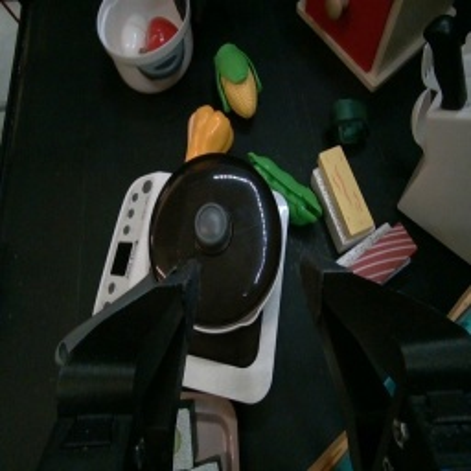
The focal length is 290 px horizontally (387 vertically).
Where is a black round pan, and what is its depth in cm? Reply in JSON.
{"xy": [219, 227], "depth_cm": 21.7}
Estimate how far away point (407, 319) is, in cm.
8.2
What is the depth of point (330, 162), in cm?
29.2
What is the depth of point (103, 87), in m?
0.400
